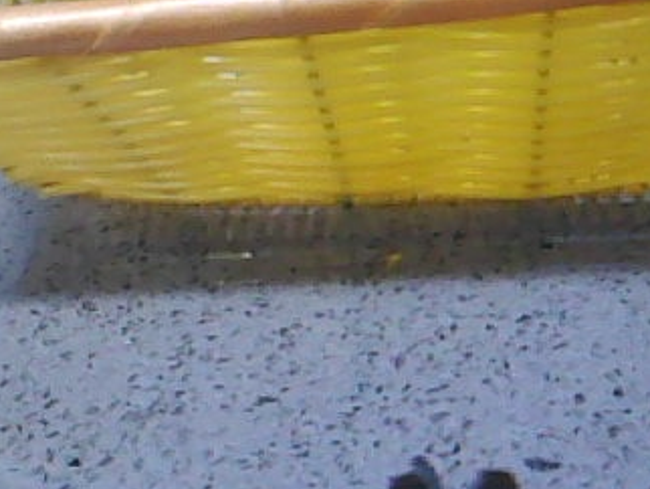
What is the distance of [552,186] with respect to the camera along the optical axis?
224 mm

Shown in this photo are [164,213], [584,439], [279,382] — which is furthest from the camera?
[164,213]

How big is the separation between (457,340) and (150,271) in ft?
0.25

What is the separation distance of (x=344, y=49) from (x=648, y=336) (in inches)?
3.24

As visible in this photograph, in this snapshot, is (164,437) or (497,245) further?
(497,245)

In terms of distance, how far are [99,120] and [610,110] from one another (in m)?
0.10

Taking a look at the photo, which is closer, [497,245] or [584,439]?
[584,439]

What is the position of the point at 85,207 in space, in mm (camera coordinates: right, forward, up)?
(-60, 259, 9)

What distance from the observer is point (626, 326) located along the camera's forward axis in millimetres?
196

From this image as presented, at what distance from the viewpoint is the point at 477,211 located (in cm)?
23.6

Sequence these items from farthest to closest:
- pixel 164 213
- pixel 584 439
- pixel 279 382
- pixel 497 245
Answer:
pixel 164 213
pixel 497 245
pixel 279 382
pixel 584 439

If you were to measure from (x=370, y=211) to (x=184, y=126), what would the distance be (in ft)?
0.18

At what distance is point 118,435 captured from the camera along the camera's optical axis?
192 millimetres

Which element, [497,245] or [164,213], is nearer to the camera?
[497,245]

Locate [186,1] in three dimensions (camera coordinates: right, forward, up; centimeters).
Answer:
(-2.3, 17.6, 4.2)

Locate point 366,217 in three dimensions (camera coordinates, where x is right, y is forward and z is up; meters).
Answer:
(0.010, 0.240, 0.007)

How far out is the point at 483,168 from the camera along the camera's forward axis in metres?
0.22

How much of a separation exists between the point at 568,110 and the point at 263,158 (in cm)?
6.6

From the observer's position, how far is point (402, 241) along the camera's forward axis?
9.07 inches

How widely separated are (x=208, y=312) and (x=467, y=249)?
0.194 ft

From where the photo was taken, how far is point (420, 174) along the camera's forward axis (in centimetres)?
22.1

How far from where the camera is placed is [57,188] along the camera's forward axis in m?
0.24

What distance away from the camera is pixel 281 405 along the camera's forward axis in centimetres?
19.2
